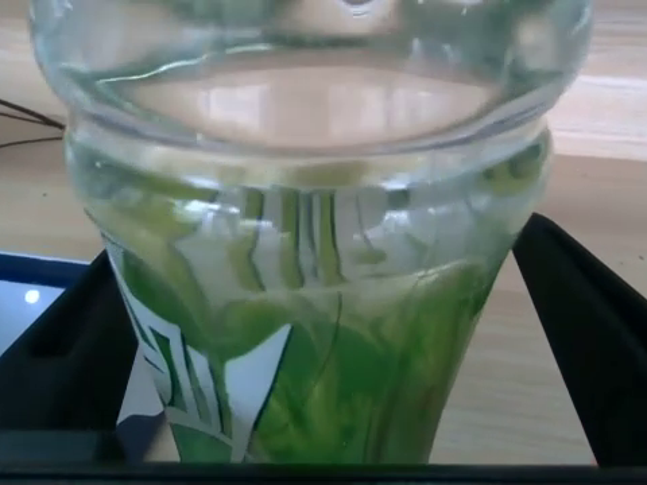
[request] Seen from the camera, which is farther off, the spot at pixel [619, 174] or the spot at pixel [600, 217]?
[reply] The spot at pixel [619, 174]
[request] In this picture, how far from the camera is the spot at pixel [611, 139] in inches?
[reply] 16.8 inches
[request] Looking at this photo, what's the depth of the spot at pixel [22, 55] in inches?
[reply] 19.6 inches
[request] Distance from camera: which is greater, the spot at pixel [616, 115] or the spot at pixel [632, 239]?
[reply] The spot at pixel [616, 115]
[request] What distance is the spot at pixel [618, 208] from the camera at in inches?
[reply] 14.1 inches
